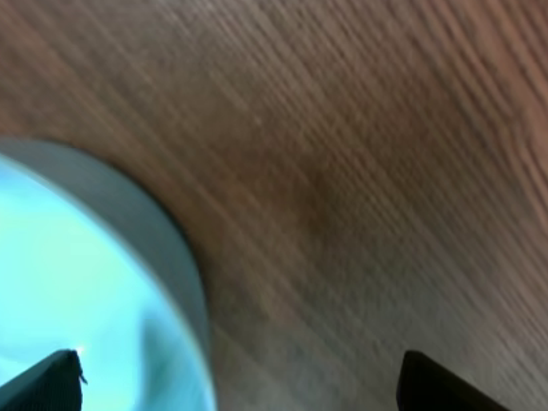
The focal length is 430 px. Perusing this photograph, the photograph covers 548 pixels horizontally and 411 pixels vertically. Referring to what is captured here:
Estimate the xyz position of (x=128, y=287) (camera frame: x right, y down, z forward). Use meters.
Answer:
(-0.045, 0.025, 0.129)

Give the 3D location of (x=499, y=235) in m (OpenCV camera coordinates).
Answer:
(0.061, 0.008, 0.122)

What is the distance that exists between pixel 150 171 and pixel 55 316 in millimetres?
60

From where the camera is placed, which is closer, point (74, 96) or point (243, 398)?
point (74, 96)

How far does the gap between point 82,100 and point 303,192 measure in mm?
65

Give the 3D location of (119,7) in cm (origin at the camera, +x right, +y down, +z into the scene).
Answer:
(-3.9, -5.0, 10.8)

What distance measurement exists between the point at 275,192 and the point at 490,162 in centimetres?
5.6

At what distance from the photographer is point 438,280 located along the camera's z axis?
127mm

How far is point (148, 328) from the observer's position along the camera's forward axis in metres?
0.13

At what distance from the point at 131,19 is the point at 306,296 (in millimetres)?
90

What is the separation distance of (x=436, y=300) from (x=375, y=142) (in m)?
0.05

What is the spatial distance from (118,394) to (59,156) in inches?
3.23

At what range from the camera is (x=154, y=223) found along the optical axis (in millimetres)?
118

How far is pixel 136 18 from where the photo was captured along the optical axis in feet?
0.35

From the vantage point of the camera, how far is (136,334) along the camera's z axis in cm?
13.3

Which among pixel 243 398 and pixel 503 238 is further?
pixel 243 398

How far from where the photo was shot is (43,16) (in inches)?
4.28

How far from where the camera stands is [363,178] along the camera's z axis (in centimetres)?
11.8

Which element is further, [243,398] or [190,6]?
[243,398]

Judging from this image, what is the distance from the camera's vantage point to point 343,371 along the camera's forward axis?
13.8 centimetres

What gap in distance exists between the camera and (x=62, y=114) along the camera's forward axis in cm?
11.6
